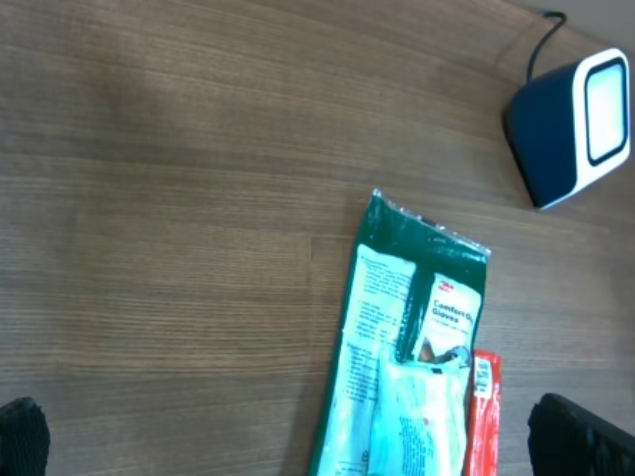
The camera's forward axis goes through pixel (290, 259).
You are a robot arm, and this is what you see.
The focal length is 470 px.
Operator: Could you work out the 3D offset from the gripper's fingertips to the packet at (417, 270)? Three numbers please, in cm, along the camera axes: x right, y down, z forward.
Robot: (10.2, -2.5, 27.5)
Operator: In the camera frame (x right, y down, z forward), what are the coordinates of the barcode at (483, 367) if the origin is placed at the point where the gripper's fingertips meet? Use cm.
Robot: (16.5, 5.8, 29.9)
